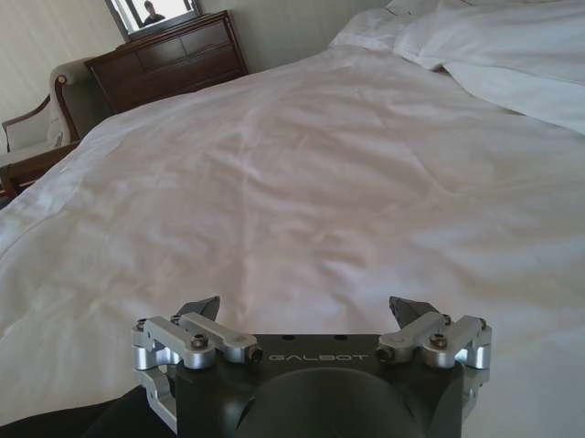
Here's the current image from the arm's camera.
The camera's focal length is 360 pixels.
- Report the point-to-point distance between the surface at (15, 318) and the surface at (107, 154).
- around 60.2 cm
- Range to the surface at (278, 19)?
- around 308.2 cm
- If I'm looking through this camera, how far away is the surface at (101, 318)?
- around 38.0 cm
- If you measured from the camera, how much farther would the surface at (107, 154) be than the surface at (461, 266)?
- around 65.3 cm
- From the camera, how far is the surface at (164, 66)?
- around 276.8 cm
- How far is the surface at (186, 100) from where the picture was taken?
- around 127.0 cm
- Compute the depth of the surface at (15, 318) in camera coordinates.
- around 43.5 cm
